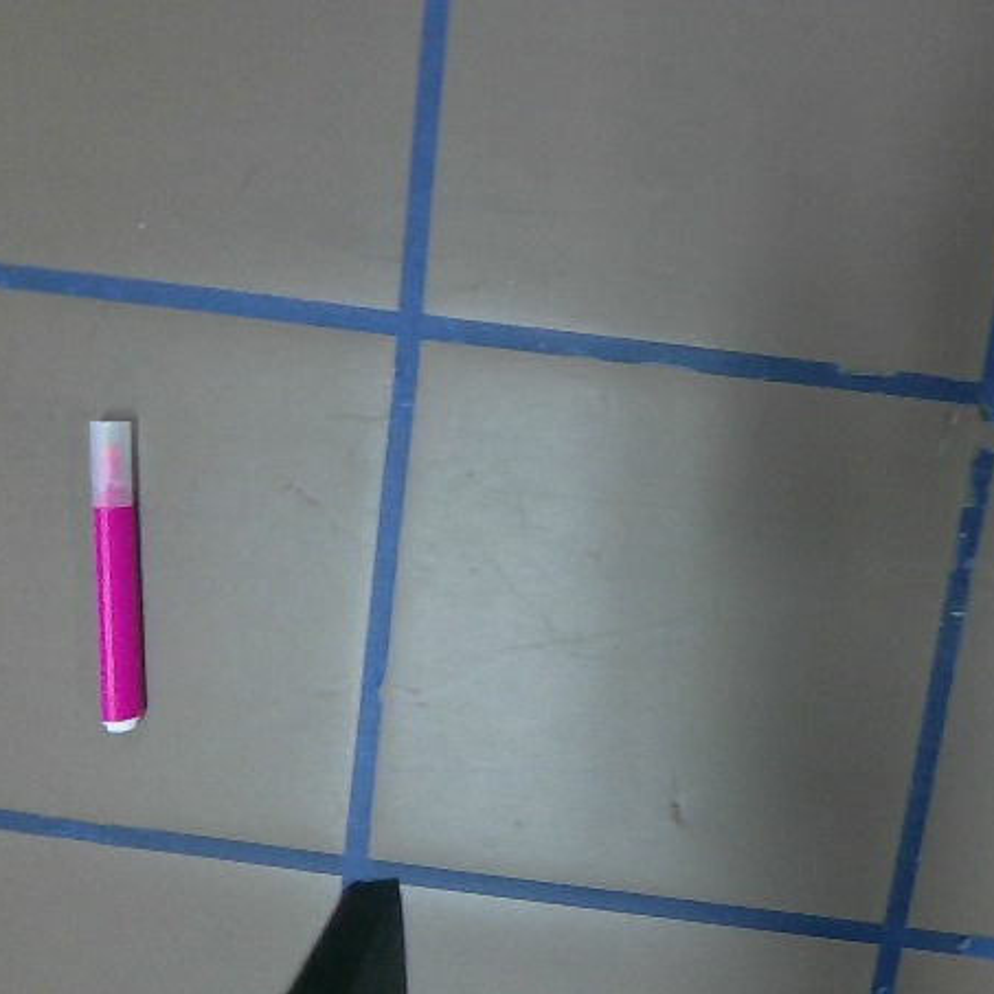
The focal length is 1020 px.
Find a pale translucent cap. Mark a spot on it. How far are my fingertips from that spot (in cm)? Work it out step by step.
Where the fingertips would meet: at (707, 894), depth ≈ 16.0 cm
Pale translucent cap: at (108, 437), depth ≈ 42.9 cm
Forward = object depth - fingertip depth = 42.9 - 16.0 = 26.9 cm
Right of the fingertips ≈ -23.3 cm
Down from the fingertips ≈ -9.5 cm
Total distance = √(forward² + right² + down²) = √(26.9² + (-23.3)² + (-9.5)²) = 36.8 cm
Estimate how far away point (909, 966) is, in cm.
45.2
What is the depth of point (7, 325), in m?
0.429
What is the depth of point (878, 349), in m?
0.416
